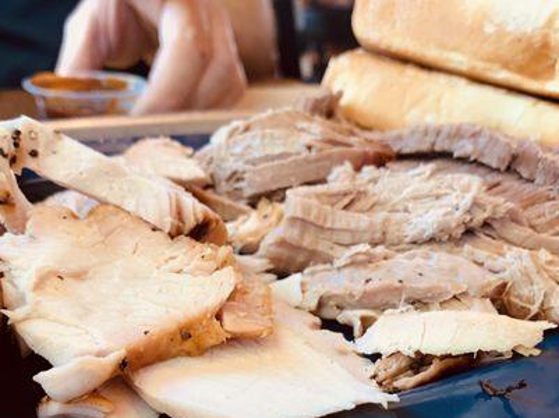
Question: Which is closer: the small sauce cup, the turkey slice at (x=262, y=381)?
Answer: turkey slice

Question: Camera distance of the spot at pixel (x=7, y=38) in centimeters? Number only.
Answer: 86.2

Question: Give me the depth of the brisket slice at (x=538, y=169). (in centimeters) Number only.
Answer: 40.4

Question: How far apart, point to point, are the spot at pixel (x=127, y=277) and the sliced turkey at (x=110, y=294) in centimeters? Number only.
Answer: 1.1

Question: From the camera, how far is the spot at pixel (x=371, y=184) in centimeters? Number only.
Answer: 40.9

